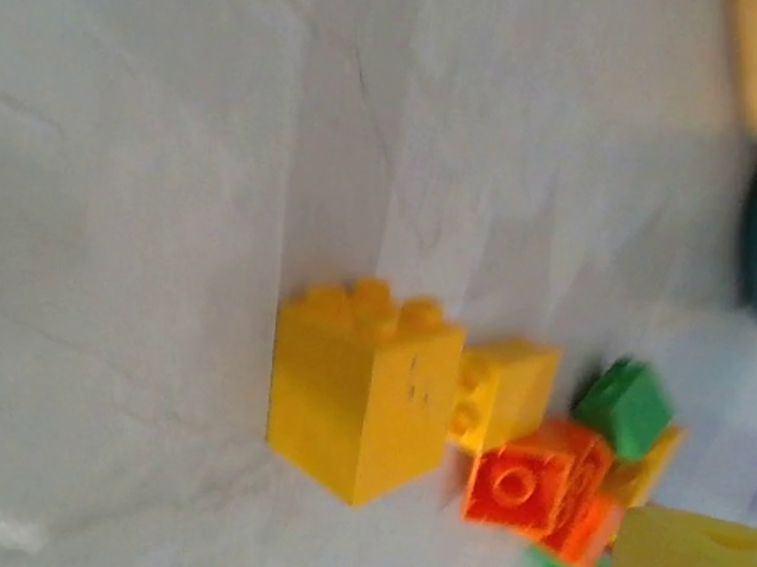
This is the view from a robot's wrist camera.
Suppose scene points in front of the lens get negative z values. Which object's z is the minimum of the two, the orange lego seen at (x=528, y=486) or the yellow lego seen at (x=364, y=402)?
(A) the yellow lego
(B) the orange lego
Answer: (B)
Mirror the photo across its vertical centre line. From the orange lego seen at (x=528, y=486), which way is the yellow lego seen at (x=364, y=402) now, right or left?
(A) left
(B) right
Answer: (B)
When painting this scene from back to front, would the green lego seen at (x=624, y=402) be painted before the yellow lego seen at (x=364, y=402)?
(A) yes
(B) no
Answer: (A)
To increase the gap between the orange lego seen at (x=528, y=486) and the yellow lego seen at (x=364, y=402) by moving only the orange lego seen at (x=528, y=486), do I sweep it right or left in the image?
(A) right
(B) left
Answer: (A)
